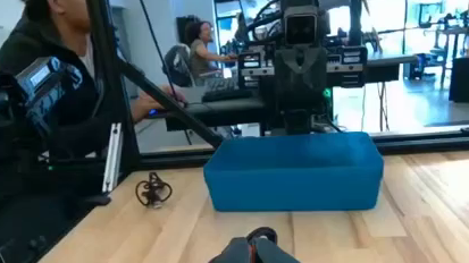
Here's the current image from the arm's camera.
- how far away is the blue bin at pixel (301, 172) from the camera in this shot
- About 19.3 in
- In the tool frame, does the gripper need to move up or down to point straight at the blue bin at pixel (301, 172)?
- Down
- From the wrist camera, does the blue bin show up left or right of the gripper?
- Right
